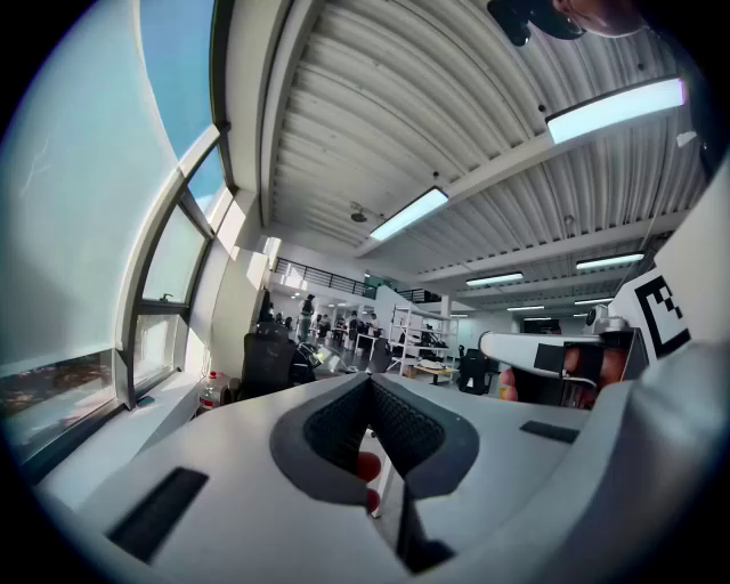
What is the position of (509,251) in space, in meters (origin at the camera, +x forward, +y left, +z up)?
(2.440, -2.446, 0.661)

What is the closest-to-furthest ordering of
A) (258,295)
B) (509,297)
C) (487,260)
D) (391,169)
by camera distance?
(391,169)
(258,295)
(487,260)
(509,297)

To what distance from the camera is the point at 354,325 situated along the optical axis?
4.914 meters

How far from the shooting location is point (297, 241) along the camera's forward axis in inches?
117.20

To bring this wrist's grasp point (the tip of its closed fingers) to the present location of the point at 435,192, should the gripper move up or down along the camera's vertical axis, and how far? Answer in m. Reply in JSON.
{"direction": "up", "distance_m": 0.907}

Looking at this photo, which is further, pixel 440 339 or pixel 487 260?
pixel 440 339

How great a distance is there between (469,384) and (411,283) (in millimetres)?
2536

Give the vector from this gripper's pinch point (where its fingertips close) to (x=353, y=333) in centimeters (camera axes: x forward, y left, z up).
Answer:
(480.3, 40.0, -121.6)

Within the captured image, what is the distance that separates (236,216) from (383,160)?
1701 mm

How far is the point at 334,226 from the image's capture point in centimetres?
279.6

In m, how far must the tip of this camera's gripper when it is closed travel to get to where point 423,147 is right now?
1.798

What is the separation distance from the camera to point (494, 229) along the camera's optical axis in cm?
205.6

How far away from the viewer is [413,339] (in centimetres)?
389.7

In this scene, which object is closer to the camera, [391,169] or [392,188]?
[391,169]

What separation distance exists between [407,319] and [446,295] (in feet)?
4.955

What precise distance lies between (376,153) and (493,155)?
1.087 meters

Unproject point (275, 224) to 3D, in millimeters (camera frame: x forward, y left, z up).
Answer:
(2801, 1641, 1189)

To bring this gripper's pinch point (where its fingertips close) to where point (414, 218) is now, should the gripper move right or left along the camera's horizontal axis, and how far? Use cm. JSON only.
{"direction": "right", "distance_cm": 51.0}

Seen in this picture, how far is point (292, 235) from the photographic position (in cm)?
294.4

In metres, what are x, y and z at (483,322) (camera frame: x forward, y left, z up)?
(4.526, -3.451, -0.959)

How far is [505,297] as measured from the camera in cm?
387.6

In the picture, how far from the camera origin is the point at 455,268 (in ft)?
10.985

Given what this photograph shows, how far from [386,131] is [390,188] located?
0.699m

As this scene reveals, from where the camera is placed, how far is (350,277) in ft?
16.930

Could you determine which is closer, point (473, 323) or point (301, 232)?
point (301, 232)

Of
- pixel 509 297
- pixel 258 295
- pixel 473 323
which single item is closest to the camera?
pixel 258 295

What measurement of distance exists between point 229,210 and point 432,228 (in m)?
2.650
